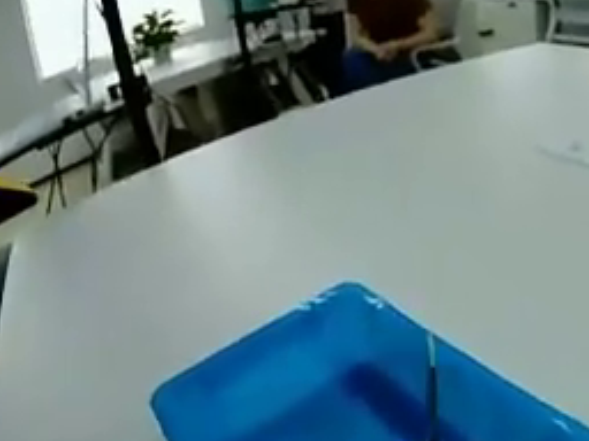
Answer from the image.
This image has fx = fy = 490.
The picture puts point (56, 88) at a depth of 372 cm.
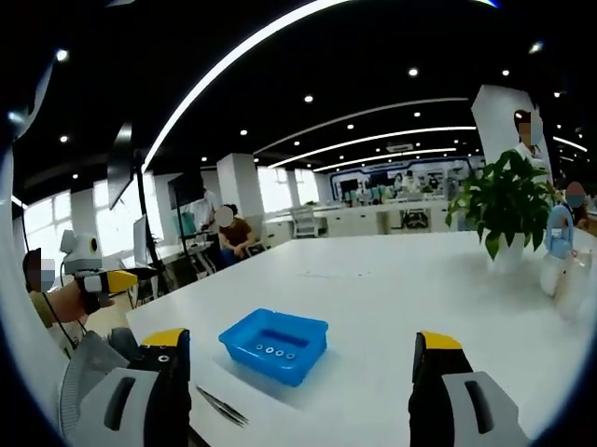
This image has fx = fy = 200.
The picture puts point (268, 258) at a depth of 101 cm.
